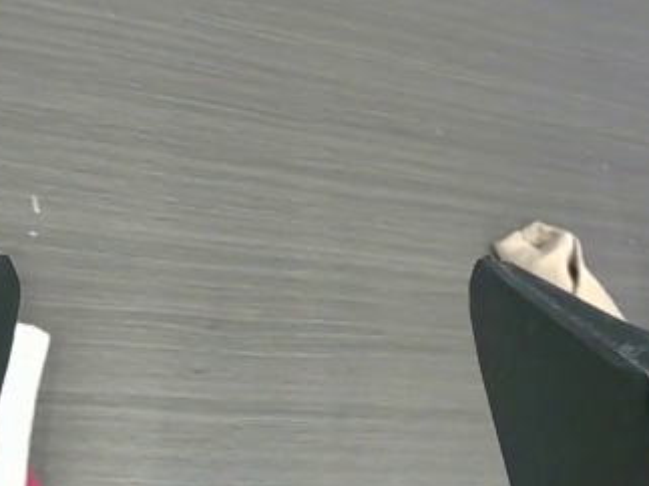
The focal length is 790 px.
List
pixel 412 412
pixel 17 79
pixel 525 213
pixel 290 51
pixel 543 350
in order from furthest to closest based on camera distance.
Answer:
pixel 525 213, pixel 290 51, pixel 412 412, pixel 17 79, pixel 543 350

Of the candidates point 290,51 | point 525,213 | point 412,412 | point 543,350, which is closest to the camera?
point 543,350

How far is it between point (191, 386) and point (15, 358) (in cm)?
10.7

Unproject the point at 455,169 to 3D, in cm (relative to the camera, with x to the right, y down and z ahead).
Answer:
(9.2, -5.3, 56.8)

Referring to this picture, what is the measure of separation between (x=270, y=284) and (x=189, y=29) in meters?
0.182

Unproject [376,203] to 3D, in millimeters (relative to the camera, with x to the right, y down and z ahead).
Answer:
(34, -26, 525)

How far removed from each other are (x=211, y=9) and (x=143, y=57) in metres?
0.069

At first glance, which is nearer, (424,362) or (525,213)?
(424,362)

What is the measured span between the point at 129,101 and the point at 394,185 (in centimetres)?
18.5

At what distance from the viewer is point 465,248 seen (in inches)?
21.41

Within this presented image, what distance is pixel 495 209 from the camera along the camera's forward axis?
1.865ft

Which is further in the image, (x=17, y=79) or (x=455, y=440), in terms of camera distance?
(x=455, y=440)

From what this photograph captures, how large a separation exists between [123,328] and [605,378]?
0.352m

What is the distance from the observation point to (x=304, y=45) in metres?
0.551

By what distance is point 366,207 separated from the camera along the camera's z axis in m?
0.521

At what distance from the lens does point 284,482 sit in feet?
1.408

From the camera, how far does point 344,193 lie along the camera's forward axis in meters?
0.517

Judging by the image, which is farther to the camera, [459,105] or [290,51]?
[459,105]

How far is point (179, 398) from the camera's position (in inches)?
16.56

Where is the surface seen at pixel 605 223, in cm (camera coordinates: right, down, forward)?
(21.1, -1.5, 61.1)

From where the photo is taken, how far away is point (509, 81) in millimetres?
628

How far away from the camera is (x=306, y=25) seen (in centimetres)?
55.9

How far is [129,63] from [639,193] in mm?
411
